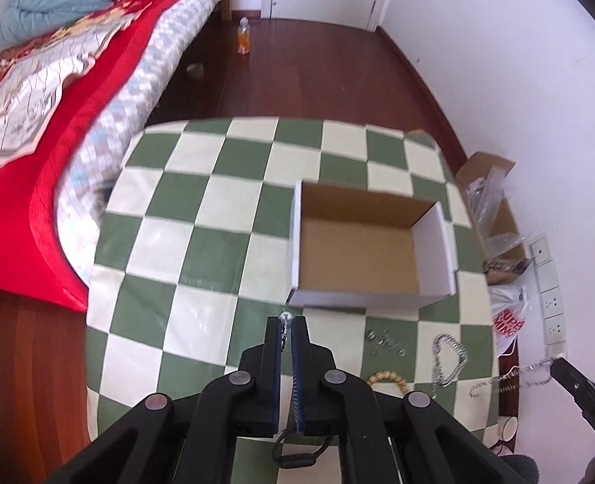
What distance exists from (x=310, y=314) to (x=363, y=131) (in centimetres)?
32.7

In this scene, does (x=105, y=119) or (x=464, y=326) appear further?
(x=105, y=119)

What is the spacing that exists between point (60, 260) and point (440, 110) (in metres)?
1.609

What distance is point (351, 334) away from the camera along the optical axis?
0.297m

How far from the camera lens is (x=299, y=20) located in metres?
1.639

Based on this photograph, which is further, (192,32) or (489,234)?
(489,234)

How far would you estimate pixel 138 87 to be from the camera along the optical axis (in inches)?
17.40

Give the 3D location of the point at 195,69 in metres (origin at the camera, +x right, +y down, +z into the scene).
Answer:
(-0.510, -0.894, 1.110)

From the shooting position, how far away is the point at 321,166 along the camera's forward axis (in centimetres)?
39.3

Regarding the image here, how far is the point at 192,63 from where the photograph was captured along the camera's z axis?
3.924ft

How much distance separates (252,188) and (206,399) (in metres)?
0.323

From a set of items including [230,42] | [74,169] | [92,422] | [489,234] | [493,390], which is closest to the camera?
[92,422]

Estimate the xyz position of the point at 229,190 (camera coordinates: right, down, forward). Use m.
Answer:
(-0.091, -0.071, 0.355)

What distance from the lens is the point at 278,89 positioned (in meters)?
1.147

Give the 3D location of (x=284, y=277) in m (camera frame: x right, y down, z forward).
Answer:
(-0.015, 0.042, 0.316)

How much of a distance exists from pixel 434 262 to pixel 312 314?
16.2 cm

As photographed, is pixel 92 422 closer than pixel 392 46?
Yes

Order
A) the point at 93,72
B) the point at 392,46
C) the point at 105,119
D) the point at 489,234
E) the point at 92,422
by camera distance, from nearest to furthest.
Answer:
the point at 92,422 < the point at 105,119 < the point at 93,72 < the point at 489,234 < the point at 392,46

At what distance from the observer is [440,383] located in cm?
28.2

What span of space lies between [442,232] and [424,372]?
176 mm

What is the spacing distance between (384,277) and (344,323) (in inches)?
3.17

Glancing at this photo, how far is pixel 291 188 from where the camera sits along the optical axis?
1.210 feet

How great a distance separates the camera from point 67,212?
0.948 ft
